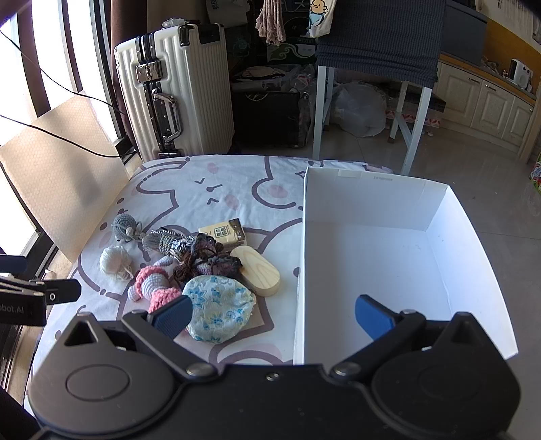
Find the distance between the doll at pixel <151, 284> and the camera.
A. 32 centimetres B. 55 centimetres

A

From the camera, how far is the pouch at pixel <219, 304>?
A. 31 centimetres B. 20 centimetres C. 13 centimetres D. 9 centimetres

A

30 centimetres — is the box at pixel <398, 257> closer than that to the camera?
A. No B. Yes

A

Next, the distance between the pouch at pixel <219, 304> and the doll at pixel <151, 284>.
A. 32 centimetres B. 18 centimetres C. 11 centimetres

C

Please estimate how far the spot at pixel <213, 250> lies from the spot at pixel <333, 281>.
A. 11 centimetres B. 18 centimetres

B

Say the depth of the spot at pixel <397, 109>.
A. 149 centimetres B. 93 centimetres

B

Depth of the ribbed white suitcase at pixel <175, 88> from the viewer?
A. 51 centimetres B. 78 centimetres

A

